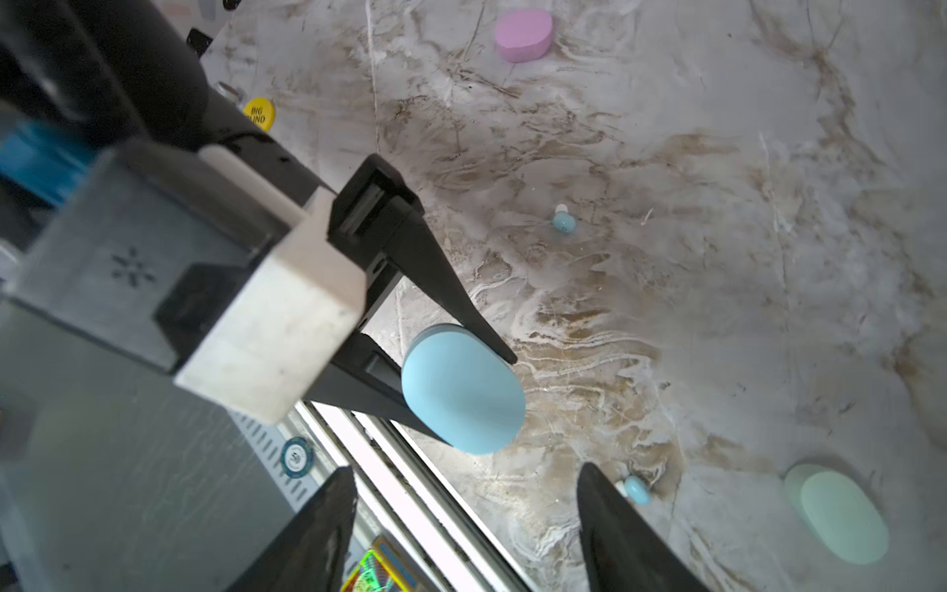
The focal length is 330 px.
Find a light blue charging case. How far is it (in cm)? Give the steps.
Location: (461, 387)
Edge pixels: (411, 345), (514, 437)
Size in the image = sqrt((514 - 411)^2 + (437 - 345)^2) = 138 px
True size: about 5.9 cm
Depth = focal length * true size / size in the image = 330 * 5.9 / 138 = 14.1 cm
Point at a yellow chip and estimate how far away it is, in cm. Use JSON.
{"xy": [264, 114], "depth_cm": 43.9}
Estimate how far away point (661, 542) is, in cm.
6.7
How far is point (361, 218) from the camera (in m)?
0.135
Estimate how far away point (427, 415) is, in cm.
13.9
